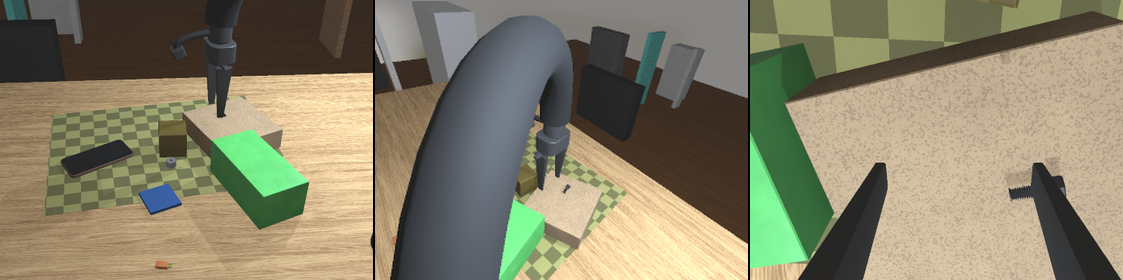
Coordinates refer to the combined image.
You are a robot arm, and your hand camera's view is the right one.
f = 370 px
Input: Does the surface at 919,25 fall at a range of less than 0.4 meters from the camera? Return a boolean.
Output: true
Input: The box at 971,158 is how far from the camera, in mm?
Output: 205
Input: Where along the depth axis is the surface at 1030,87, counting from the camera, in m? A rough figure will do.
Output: 0.19
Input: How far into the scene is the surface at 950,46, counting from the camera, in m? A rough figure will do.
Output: 0.23
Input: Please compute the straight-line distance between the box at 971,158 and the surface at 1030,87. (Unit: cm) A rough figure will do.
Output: 5
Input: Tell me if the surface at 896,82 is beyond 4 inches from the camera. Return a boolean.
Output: true
